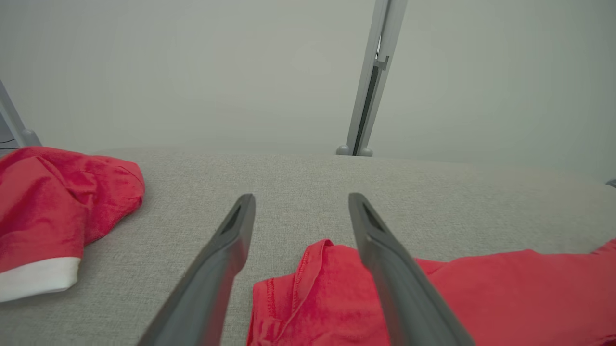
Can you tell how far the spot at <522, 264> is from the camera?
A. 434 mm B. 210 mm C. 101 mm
B

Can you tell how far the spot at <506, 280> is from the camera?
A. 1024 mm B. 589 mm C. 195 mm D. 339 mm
C

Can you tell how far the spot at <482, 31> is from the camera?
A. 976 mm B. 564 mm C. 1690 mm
B

